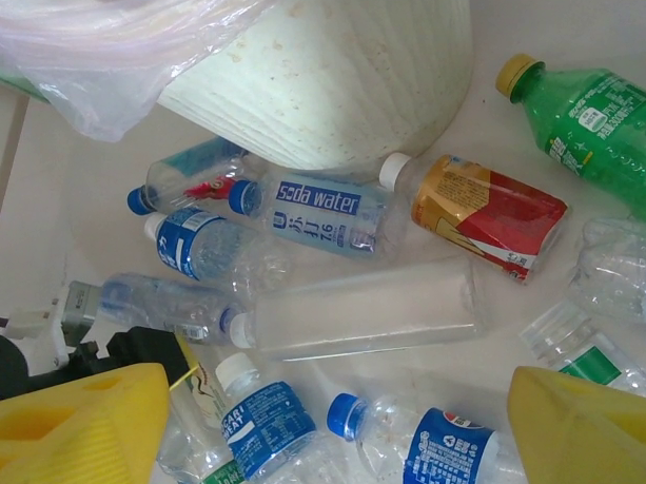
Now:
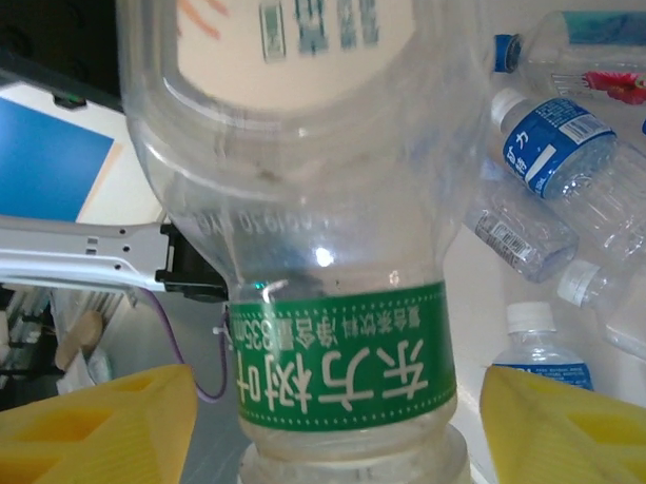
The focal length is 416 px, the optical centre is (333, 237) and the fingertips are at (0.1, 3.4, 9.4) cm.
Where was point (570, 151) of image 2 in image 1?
[192, 237]
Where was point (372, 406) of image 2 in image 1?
out of view
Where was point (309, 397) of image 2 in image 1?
out of view
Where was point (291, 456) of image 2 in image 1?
out of view
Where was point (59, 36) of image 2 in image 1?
out of view
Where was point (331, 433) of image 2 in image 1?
out of view
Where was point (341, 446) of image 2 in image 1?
out of view
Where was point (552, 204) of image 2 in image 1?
[207, 282]
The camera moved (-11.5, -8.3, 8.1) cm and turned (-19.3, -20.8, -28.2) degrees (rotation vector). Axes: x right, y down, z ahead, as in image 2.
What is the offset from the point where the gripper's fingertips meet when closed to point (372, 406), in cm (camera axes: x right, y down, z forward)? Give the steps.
In image 1: out of view, so can't triangulate
Depth by eye ~ 7.7 cm
Right of the camera = (x - centre x) * depth / focal length = (372 - 333) * 7.7 / 416 = 0.7 cm
Down from the camera = (y - centre y) * depth / focal length = (406 - 237) * 7.7 / 416 = 3.1 cm
Offset = (right, down, depth) - fingertips = (0.7, 3.1, 7.7) - (0.1, 3.4, 9.4) = (0.6, -0.3, -1.7) cm
Would the fingertips close on that exact spot? yes
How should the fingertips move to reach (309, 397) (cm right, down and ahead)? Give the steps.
In image 1: out of view, so can't triangulate
Depth by eye ~ 7.7 cm
Right of the camera = (x - centre x) * depth / focal length = (309 - 333) * 7.7 / 416 = -0.4 cm
Down from the camera = (y - centre y) * depth / focal length = (397 - 237) * 7.7 / 416 = 3.0 cm
Offset = (right, down, depth) - fingertips = (-0.4, 3.0, 7.7) - (0.1, 3.4, 9.4) = (-0.5, -0.4, -1.7) cm
Would the fingertips close on that exact spot? maybe
